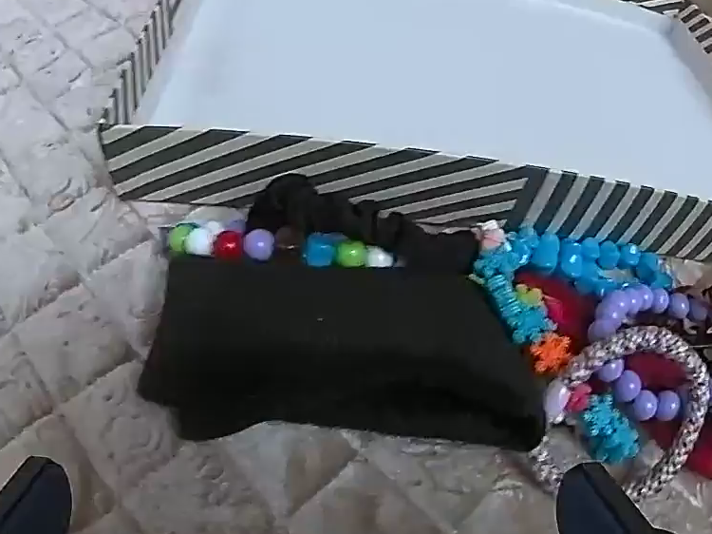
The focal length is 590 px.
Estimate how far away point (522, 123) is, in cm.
25.1
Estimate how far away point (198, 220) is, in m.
0.21
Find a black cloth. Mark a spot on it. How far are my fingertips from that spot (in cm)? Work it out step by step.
Where the fingertips would meet: pixel (312, 463), depth ≈ 13.1 cm
Black cloth: pixel (397, 350), depth ≈ 14.6 cm
Forward = object depth - fingertip depth = 14.6 - 13.1 = 1.5 cm
Right of the fingertips ≈ 2.1 cm
Down from the fingertips ≈ -2.5 cm
Total distance = √(forward² + right² + down²) = √(1.5² + 2.1² + (-2.5)²) = 3.6 cm
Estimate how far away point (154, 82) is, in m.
0.23
